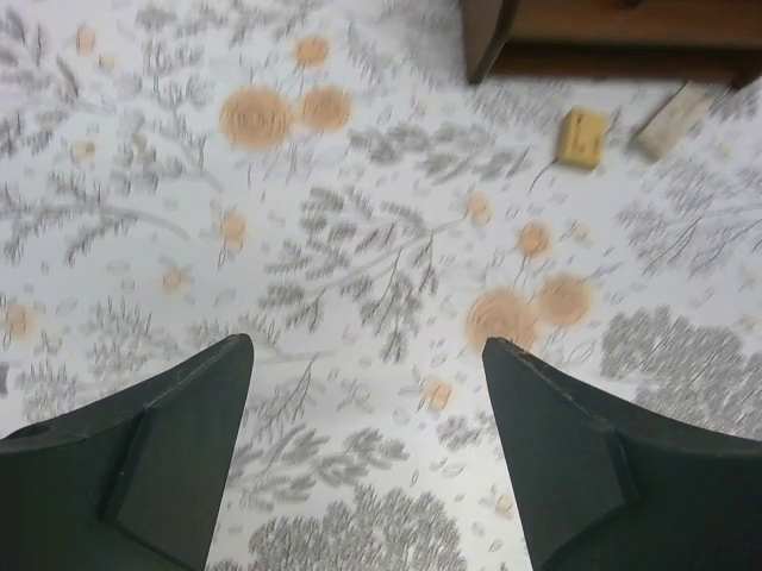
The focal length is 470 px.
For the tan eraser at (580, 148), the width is 1.0 in.
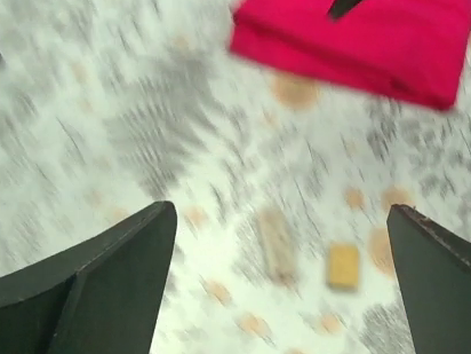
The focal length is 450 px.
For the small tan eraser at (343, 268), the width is 0.9 in.
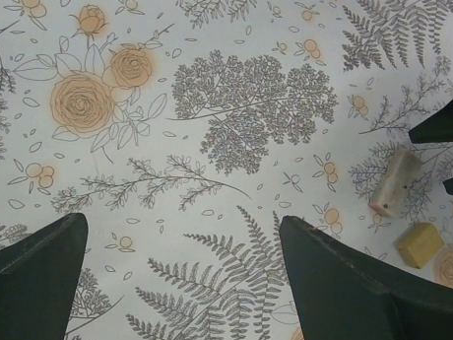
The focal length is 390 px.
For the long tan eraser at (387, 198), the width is 0.9 in.
